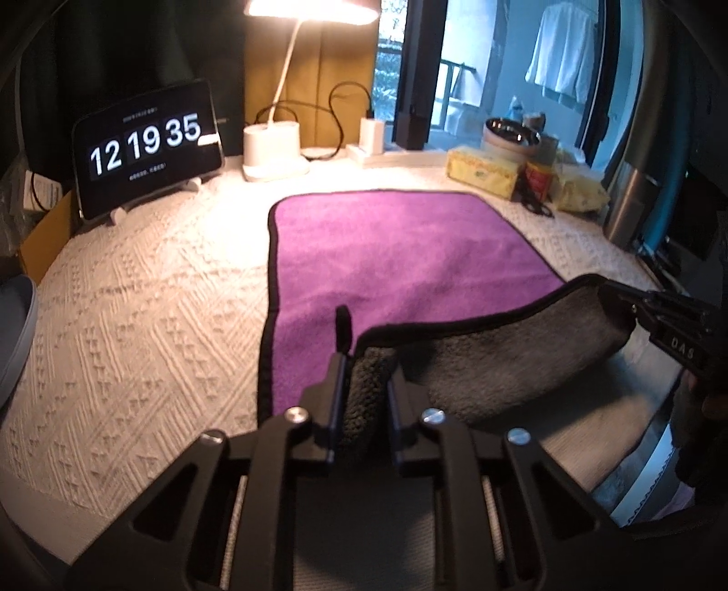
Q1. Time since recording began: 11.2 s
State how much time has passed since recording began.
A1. 11.2 s

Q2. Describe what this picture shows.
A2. A gripper holds the near edge of a purple and grey cloth on a table with a white textured cover, with a lit lamp and a digital clock display behind it.

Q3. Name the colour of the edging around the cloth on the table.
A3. Black

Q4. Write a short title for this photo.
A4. Gripper folding a towel by lamplight

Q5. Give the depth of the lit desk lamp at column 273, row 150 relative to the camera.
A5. 37.8 centimetres

